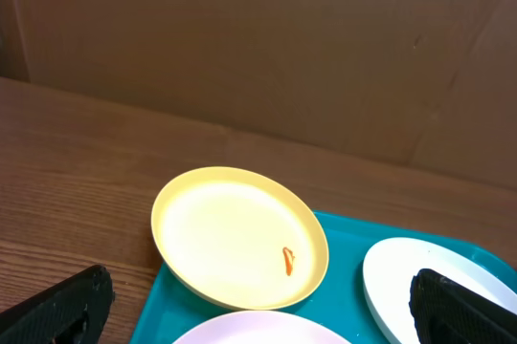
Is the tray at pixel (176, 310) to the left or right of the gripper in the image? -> Left
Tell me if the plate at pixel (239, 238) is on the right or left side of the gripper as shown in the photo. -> Left
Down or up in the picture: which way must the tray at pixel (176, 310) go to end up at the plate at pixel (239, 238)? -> Up
